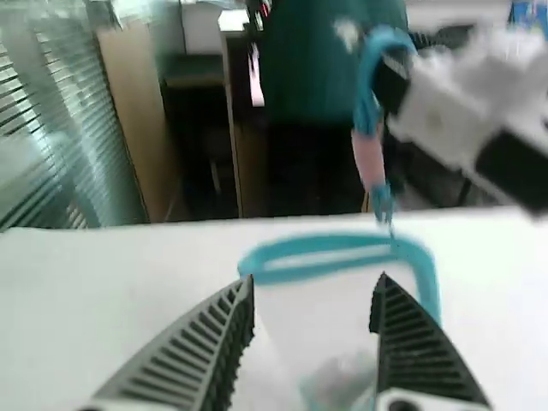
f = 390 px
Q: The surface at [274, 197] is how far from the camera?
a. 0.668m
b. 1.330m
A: b
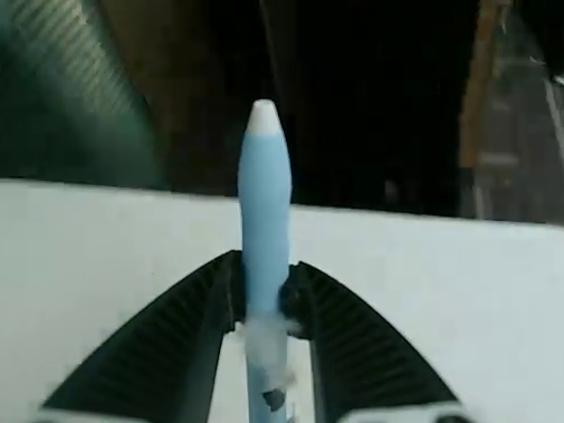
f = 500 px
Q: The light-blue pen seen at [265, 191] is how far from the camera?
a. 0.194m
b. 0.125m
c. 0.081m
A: b
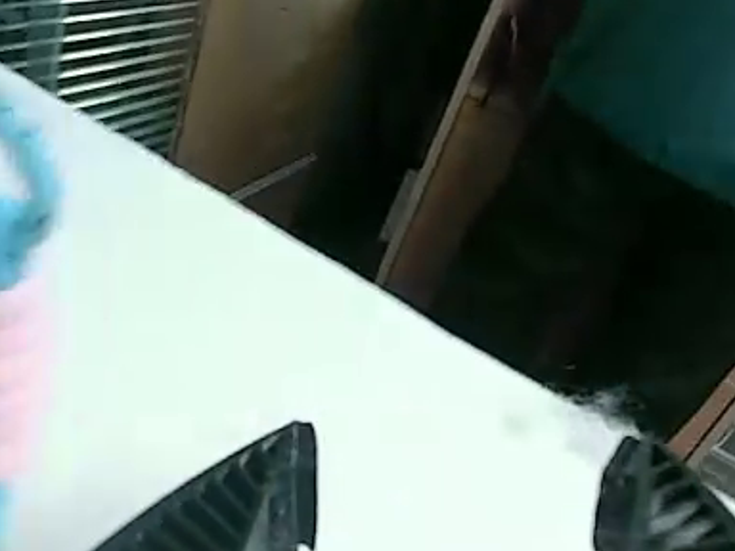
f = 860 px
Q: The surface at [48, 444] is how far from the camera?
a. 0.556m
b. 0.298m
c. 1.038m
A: b
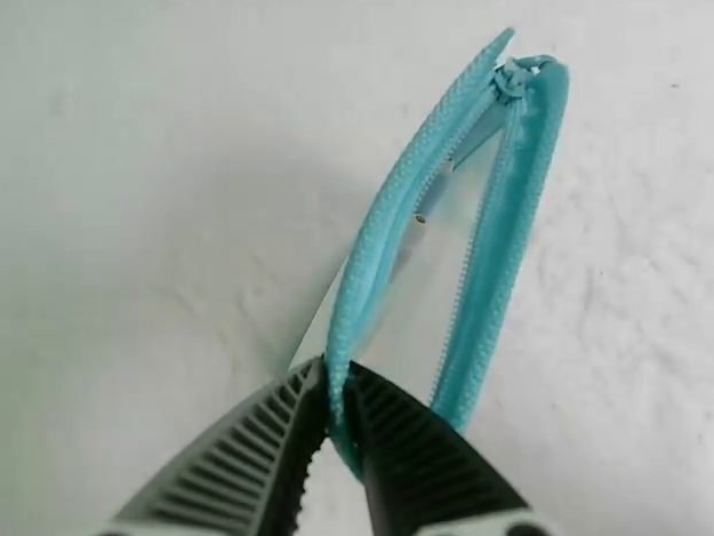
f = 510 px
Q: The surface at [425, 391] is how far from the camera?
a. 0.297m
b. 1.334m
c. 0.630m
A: a
